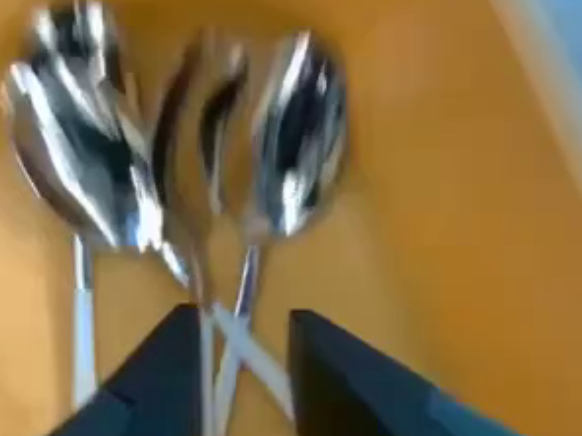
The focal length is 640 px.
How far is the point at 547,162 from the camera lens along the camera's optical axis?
0.131 metres

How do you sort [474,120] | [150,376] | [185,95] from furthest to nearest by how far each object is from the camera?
1. [185,95]
2. [474,120]
3. [150,376]

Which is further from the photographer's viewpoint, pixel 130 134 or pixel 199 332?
pixel 130 134

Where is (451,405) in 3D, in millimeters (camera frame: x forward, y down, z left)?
(74, 21, -17)

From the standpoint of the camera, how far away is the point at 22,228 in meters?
0.163

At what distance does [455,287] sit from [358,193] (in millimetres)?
37

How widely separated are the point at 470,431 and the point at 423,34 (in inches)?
4.16

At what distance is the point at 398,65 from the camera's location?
0.531 feet

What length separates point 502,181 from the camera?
0.472ft

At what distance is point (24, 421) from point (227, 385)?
2.05 inches

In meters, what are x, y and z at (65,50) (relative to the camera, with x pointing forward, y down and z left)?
(0.148, -0.041, 0.054)

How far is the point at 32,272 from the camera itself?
16.1 centimetres

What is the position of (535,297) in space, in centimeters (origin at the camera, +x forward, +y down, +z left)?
(14.4, 1.7, -5.1)

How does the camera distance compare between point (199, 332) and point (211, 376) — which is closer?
point (199, 332)

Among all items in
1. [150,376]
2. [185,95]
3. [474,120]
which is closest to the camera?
[150,376]

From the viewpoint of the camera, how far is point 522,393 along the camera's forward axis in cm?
15.6

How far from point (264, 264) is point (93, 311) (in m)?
0.048

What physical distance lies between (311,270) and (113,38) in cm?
8.1

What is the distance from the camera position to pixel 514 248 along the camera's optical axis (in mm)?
146

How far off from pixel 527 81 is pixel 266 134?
2.51 inches

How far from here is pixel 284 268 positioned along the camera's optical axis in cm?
17.8

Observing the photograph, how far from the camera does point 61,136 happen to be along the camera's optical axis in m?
0.148

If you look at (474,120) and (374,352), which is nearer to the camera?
(374,352)
